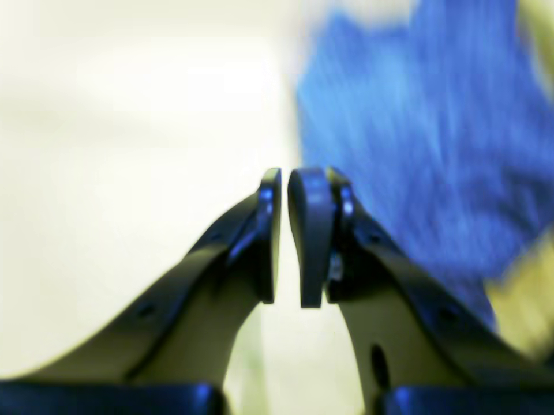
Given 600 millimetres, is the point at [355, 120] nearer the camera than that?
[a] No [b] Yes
b
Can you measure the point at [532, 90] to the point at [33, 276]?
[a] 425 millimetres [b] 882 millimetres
a
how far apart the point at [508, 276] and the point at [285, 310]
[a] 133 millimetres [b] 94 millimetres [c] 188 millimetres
c
